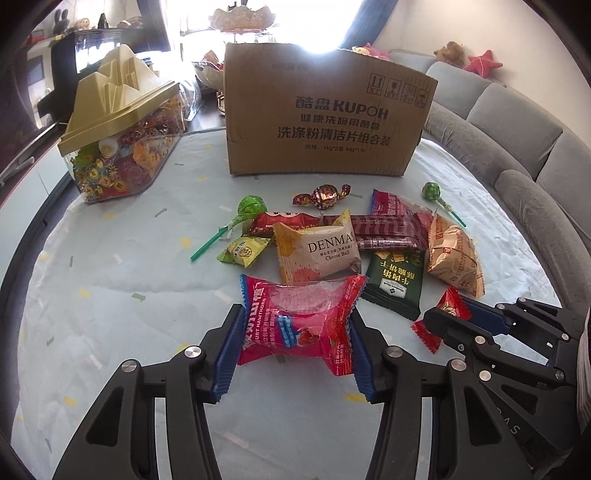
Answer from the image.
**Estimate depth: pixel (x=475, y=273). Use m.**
0.153 m

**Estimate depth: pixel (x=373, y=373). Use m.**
0.067 m

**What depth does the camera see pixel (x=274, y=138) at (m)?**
0.212 m

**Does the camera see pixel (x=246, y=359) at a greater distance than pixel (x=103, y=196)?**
no

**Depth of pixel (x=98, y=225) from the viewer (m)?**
0.181 m

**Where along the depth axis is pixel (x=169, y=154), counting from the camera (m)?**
0.277 m

